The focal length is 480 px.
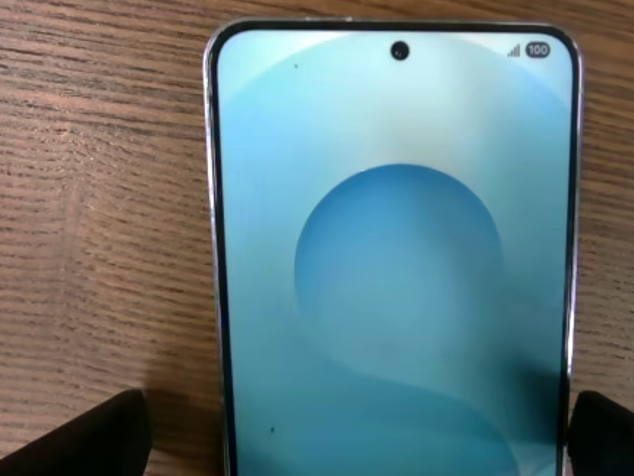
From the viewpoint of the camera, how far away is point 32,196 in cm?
9.8

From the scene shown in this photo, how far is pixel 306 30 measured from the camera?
0.089 m

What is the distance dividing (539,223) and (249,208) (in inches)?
2.18

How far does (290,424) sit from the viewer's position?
0.093 meters

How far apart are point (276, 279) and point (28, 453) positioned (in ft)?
0.148

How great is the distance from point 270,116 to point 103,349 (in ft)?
0.191

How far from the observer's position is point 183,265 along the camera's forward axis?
0.325 feet

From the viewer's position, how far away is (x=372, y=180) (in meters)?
0.088

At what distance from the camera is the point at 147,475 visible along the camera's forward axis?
0.338 ft

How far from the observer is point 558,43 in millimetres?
86

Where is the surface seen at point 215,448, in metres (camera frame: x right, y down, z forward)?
(-0.021, 0.045, 0.102)

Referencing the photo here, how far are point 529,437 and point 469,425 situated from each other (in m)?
0.013

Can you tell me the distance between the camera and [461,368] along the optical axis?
9.1 cm

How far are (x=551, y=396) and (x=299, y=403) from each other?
5.1cm

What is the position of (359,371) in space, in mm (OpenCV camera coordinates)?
(8, 26, 92)

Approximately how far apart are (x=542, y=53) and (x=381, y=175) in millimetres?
38

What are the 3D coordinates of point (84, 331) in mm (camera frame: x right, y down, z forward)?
(-47, 19, 100)

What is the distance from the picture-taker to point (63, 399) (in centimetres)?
10.2
